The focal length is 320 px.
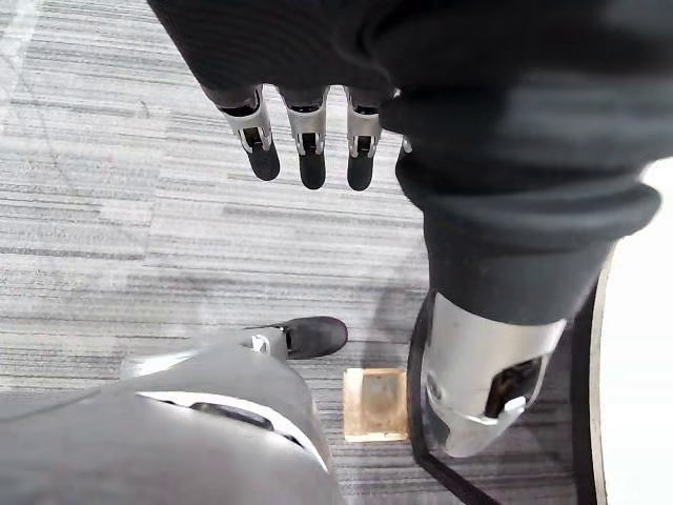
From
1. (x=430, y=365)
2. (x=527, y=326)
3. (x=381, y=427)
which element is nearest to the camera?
(x=527, y=326)

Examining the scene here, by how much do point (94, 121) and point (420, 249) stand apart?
0.641 m

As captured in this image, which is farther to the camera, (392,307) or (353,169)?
(392,307)

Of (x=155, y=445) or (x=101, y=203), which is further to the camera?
(x=101, y=203)

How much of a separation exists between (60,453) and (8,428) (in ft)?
0.071

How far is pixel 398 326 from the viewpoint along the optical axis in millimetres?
578

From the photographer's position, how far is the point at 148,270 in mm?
530

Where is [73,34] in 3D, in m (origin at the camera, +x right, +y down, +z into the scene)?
(-0.524, -0.439, 0.606)

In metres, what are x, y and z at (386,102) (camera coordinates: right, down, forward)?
(0.009, -0.033, 0.066)

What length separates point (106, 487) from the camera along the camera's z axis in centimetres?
7.9

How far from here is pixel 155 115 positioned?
59.1 cm

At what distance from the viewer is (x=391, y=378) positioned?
558 mm

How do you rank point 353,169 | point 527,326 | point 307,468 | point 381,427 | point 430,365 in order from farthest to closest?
point 381,427 > point 353,169 > point 307,468 > point 430,365 > point 527,326

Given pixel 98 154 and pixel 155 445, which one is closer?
pixel 155 445

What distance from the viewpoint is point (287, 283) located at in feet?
1.828

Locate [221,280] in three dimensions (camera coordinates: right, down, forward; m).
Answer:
(-0.210, 0.030, 0.541)

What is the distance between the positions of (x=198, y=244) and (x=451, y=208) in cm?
55.9

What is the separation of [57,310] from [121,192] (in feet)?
0.707

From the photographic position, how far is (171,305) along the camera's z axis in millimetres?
523

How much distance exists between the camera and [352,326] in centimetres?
56.3

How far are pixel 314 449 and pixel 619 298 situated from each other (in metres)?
0.271

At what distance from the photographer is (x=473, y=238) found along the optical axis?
64 mm

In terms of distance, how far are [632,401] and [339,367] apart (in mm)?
392
